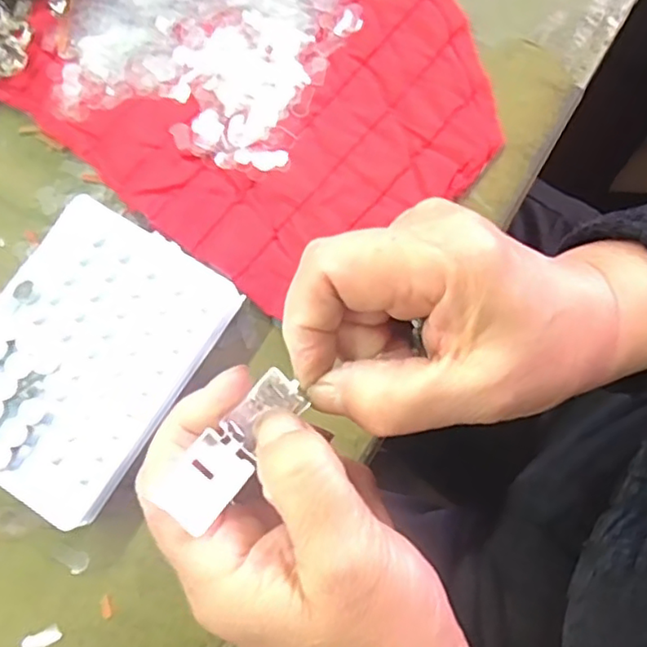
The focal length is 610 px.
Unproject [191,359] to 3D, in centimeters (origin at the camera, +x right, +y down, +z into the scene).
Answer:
(-6.1, 1.7, 28.5)

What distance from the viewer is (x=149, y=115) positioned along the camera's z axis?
0.343 meters

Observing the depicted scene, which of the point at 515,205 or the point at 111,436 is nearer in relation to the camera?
the point at 111,436

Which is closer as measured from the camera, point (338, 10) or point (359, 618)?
point (359, 618)

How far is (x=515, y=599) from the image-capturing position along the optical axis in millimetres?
335

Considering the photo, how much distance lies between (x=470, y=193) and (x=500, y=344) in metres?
0.159

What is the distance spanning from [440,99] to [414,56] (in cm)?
3.0

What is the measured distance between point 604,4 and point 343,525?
0.329m

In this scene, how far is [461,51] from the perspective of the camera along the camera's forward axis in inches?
13.43

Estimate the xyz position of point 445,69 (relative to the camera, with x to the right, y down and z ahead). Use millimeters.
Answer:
(65, -134, 338)

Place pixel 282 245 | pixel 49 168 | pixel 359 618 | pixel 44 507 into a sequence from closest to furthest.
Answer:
pixel 359 618
pixel 44 507
pixel 282 245
pixel 49 168

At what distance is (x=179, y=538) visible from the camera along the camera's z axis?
17.1cm

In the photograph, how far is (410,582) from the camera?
0.170 meters

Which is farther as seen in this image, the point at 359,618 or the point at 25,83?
the point at 25,83

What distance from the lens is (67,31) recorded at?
361 mm

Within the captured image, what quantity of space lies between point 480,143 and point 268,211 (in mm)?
114

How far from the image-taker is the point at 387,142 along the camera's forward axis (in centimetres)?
32.9

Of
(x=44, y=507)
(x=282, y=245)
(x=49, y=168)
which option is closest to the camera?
(x=44, y=507)

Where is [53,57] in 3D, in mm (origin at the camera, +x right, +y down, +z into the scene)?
(-150, -147, 355)

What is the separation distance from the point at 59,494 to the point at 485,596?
23.6cm

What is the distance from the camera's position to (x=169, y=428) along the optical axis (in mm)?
183

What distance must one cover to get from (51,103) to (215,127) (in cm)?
9.3

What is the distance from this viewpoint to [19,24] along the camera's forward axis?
1.147 feet
